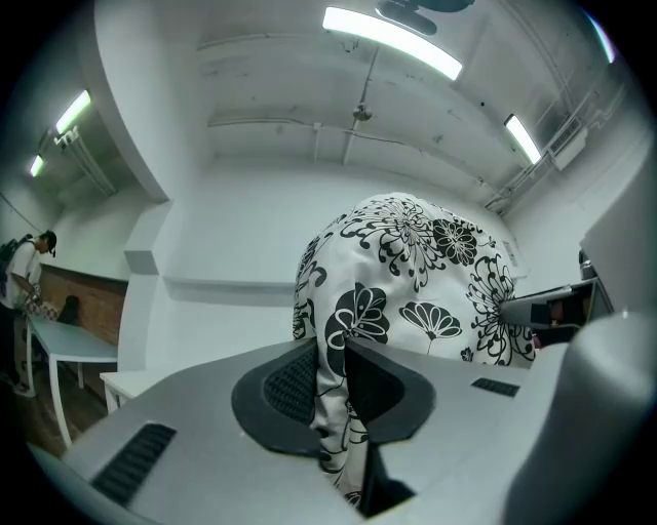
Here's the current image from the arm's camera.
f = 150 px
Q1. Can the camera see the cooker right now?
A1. no

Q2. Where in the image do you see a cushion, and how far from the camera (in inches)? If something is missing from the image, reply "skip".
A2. (411, 278), 5 inches

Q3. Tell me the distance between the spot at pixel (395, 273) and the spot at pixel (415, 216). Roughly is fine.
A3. ~3 inches

